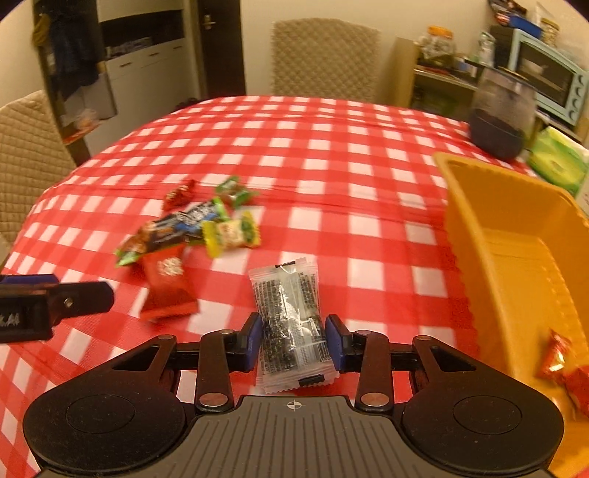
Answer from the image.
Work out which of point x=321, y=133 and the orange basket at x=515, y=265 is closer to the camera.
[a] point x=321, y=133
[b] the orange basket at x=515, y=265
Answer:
b
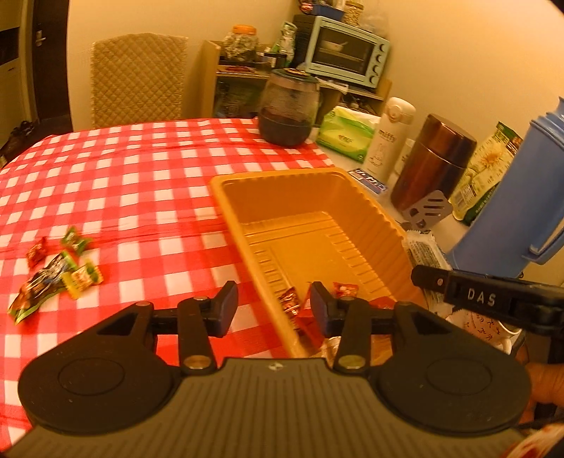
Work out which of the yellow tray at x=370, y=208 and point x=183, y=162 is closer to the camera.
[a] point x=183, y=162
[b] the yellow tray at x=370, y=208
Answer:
b
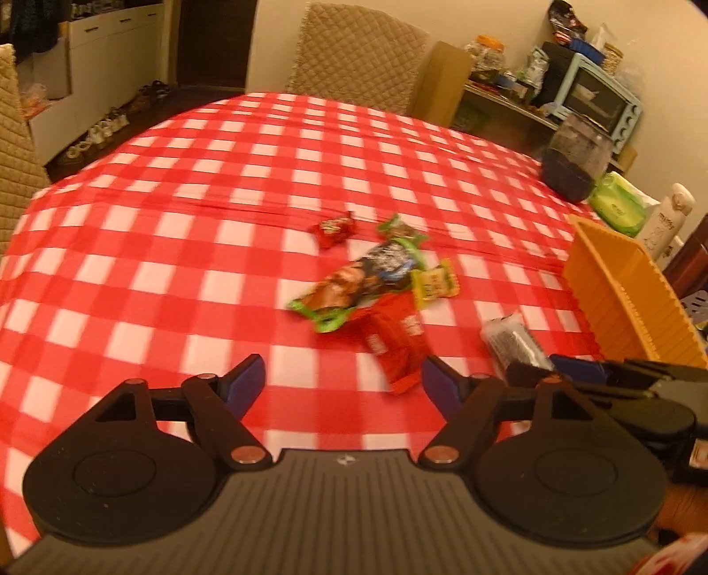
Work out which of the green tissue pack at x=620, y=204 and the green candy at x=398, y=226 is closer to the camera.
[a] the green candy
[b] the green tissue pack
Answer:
a
